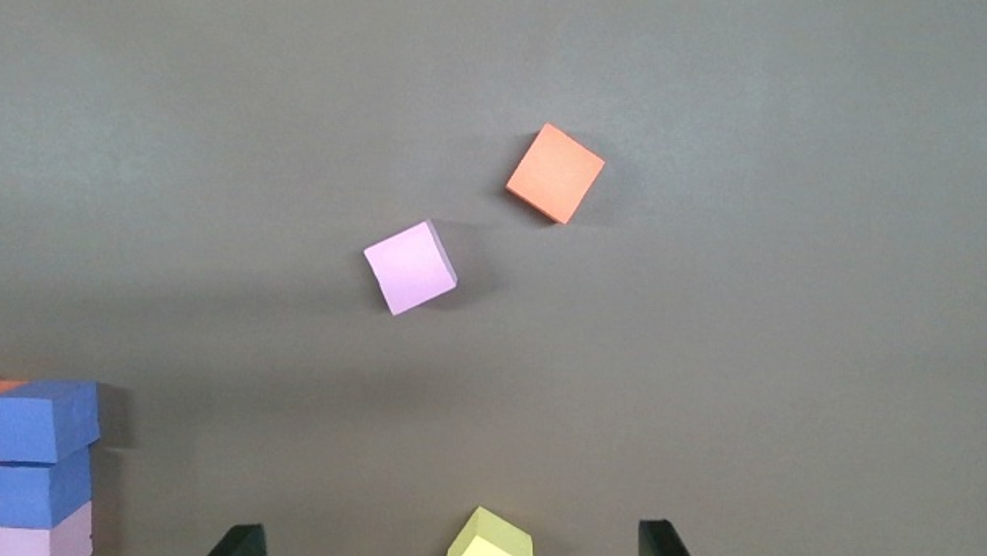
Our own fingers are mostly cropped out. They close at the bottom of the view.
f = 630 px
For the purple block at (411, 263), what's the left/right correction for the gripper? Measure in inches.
2.2 inches left
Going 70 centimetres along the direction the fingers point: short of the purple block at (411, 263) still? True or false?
false
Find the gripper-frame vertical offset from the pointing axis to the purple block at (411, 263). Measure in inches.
2.0 inches up
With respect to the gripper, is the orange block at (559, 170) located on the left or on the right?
right
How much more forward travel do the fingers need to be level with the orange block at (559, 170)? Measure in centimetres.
37.2 centimetres
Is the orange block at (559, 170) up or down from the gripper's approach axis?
up
